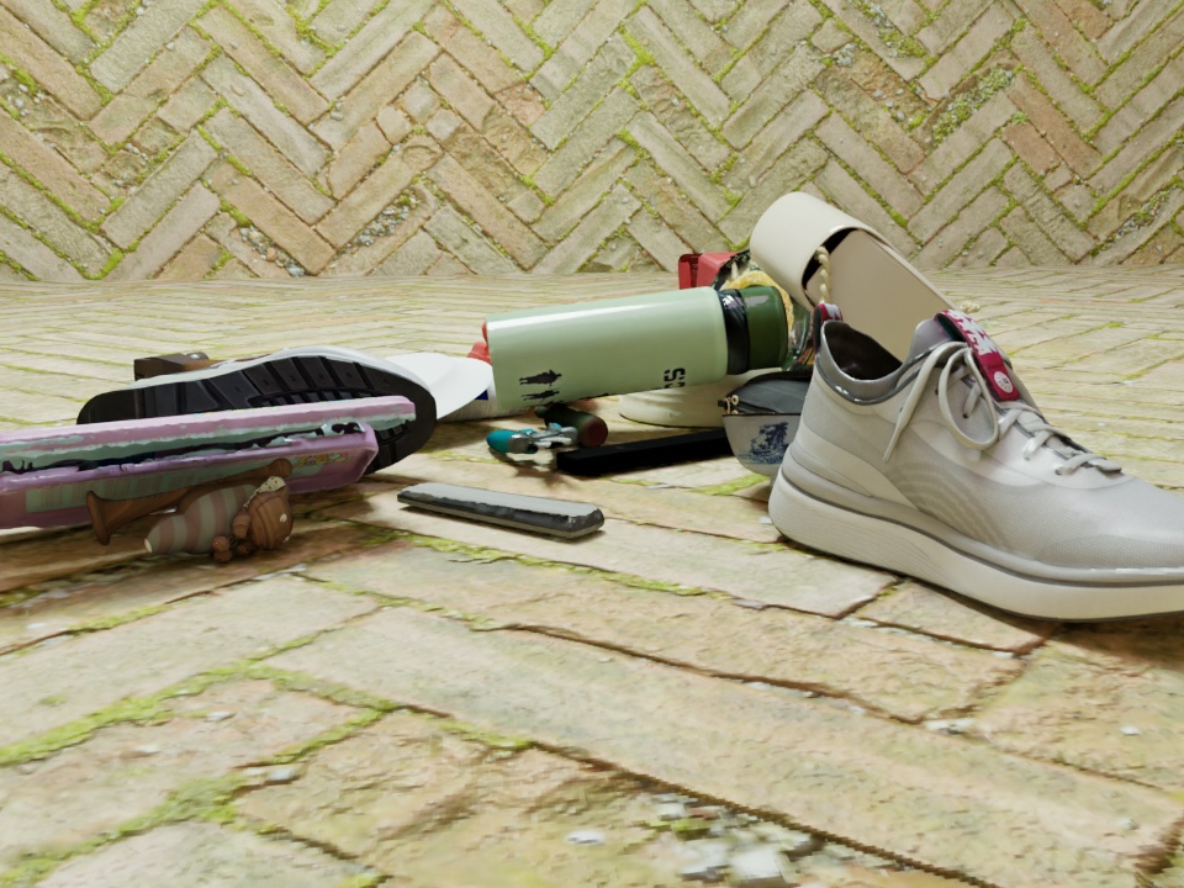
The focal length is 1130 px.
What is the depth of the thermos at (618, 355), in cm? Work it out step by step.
Edge pixels: (490, 363), (787, 325)
Physical size parallel to the image plane ≈ 23.4 cm
Size in the image = √((787 - 490)² + (363 - 325)²) = 299 px
Depth = focal length · physical size / size in the image = 1130 · 23.4 / 299 = 88.4 cm
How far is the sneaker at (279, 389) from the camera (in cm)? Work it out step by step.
Edge pixels: (95, 396), (418, 451)
Physical size parallel to the image plane ≈ 22.9 cm
Size in the image = √((418 - 95)² + (451 - 396)²) = 328 px
Depth = focal length · physical size / size in the image = 1130 · 22.9 / 328 = 78.9 cm
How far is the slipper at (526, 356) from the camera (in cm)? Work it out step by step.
Edge pixels: (471, 354), (580, 354)
Physical size parallel to the image plane ≈ 10.1 cm
Size in the image = 580 - 471 = 109 px
Depth = focal length · physical size / size in the image = 1130 · 10.1 / 109 = 104.7 cm
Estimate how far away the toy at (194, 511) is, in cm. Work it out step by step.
Edge pixels: (95, 537), (289, 503)
Physical size parallel to the image plane ≈ 10.2 cm
Size in the image = √((289 - 95)² + (537 - 503)²) = 197 px
Depth = focal length · physical size / size in the image = 1130 · 10.2 / 197 = 58.5 cm
